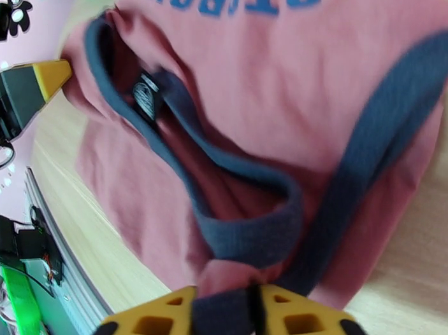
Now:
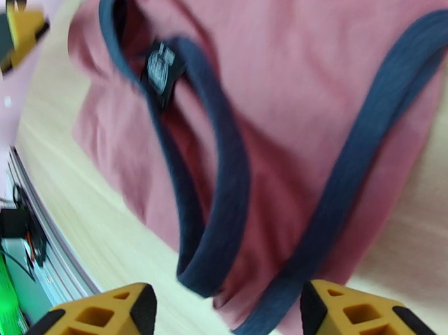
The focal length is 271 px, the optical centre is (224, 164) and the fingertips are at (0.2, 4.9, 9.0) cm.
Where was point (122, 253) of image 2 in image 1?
[127, 281]
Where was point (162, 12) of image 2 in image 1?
[144, 45]
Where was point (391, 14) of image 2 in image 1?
[377, 43]
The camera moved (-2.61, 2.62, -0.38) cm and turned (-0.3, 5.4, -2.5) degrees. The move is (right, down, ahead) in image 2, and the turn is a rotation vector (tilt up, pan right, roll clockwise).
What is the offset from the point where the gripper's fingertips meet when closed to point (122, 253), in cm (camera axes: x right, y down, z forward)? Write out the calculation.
In image 1: (127, 281)
Lens distortion: too large to triangulate
Estimated depth ~ 22.7 cm
Right of the camera ~ -9.5 cm
Down from the camera ~ 8.3 cm
Offset = (right, down, depth) - fingertips = (-9.5, 8.3, 22.7) - (0.2, 4.9, 9.0) = (-9.7, 3.4, 13.7) cm
Would the fingertips close on that exact spot? no
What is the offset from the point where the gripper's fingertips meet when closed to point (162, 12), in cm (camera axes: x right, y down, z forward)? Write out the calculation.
In image 1: (144, 45)
Lens distortion: small
Corrected for the turn = (144, 45) rotated by (0.3, -5.4, 2.5) degrees = (121, 35)
Disparity in x = 121 - 162 = -41 px
Pixels from centre = 121 - 224 = -103 px
Depth = (focal length * move right - pixels from centre * move ahead) / disparity = (271 * (-2.61) - (-103) * (-0.38)) / (-41) = (-707.31 - 39.14) / (-41) = -746.45 / (-41) = 18.2 cm
Right of the camera ~ -4.9 cm
Down from the camera ~ -12.0 cm
Offset = (right, down, depth) - fingertips = (-4.9, -12.0, 18.2) - (0.2, 4.9, 9.0) = (-5.1, -16.9, 9.2) cm
Would the fingertips close on that exact spot? no
